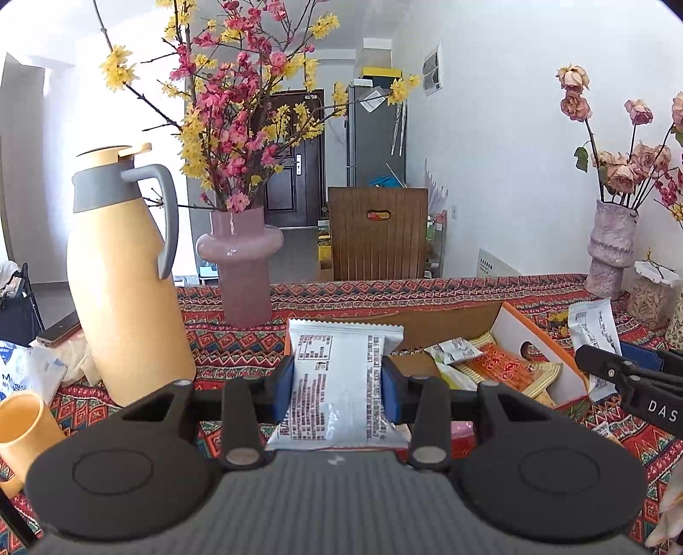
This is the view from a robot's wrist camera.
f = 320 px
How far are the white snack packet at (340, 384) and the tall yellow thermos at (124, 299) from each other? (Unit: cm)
28.5 cm.
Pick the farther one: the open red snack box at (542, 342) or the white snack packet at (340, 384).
The open red snack box.
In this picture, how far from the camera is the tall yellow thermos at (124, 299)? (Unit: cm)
28.7 cm.
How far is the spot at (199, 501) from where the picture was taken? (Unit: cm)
4.2 cm.
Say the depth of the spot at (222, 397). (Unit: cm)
9.1 cm.
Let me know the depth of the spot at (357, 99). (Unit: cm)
269.5 cm.
